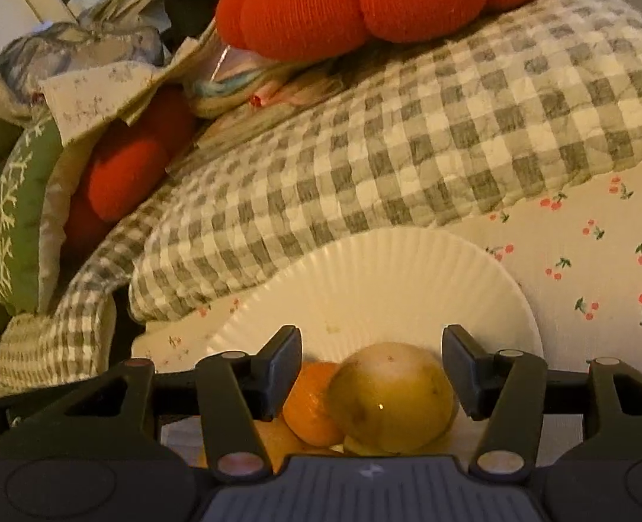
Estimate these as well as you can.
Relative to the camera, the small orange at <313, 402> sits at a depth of 0.195 m.
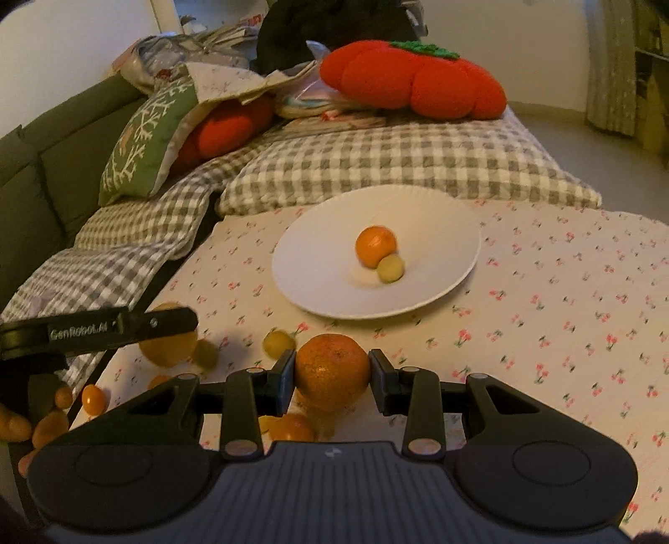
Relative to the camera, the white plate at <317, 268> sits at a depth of 0.330 m.
